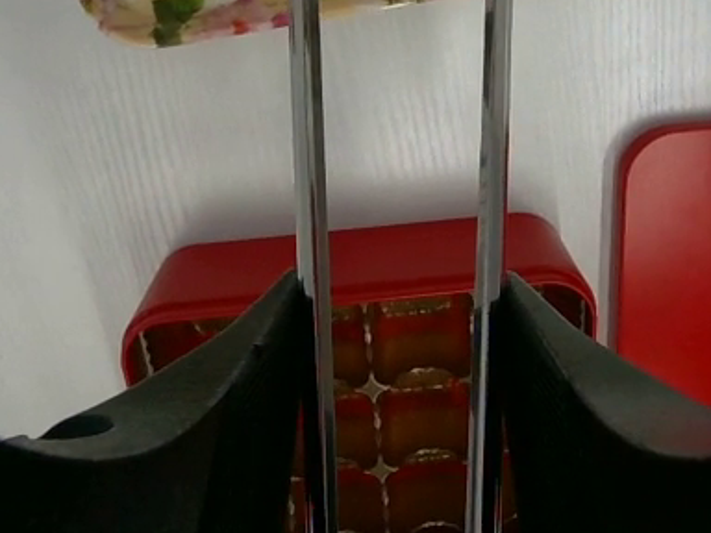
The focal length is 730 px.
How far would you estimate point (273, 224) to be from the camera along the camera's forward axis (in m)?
0.32

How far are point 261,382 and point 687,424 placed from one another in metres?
0.05

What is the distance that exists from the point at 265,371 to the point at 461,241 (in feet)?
0.68

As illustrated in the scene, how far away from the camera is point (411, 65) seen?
0.949ft

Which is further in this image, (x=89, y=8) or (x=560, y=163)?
(x=560, y=163)

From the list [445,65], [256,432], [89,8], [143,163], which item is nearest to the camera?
[256,432]

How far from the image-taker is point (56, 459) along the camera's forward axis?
0.05 metres

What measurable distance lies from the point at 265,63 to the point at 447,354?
139 millimetres

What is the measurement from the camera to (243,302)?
10.94 inches

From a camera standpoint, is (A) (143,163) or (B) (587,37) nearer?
(B) (587,37)

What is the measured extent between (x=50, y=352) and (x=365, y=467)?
0.15m

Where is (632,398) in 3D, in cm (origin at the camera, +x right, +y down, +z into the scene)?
(3.2, 1.5, 8.3)

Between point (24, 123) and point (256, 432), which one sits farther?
point (24, 123)

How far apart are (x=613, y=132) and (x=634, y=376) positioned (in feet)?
0.77

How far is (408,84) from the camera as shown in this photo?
0.961 ft

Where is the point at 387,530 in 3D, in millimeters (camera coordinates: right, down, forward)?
(15, 119, 339)

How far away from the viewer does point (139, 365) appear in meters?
0.29

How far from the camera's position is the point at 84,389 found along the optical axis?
1.188ft

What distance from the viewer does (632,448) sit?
61 mm

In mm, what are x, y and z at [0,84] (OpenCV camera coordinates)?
(-141, -73, 295)

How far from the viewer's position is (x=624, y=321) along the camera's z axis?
34.2 cm

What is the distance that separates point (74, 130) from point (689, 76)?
257 millimetres

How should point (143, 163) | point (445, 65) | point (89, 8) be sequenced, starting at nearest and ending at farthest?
1. point (89, 8)
2. point (445, 65)
3. point (143, 163)
